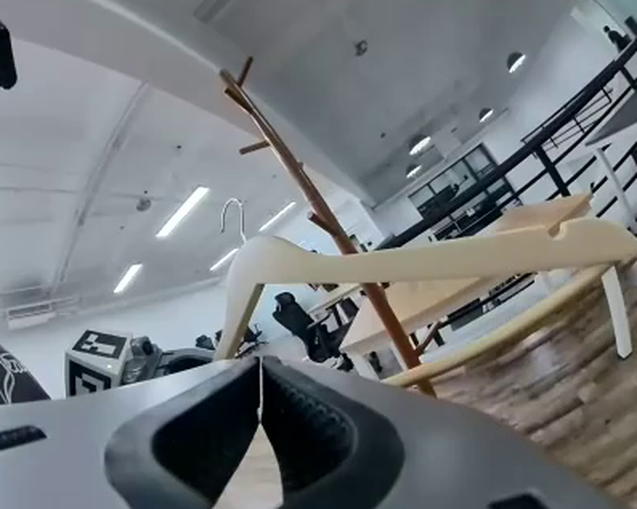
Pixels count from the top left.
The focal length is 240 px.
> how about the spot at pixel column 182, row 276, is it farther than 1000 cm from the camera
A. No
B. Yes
A.
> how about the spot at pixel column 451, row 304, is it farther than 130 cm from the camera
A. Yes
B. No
B.
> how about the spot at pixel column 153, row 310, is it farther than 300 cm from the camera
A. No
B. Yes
B.
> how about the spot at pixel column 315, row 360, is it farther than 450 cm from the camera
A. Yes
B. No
B.
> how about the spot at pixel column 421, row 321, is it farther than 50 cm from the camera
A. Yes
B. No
A.
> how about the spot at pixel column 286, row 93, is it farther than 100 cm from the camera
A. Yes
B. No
A.
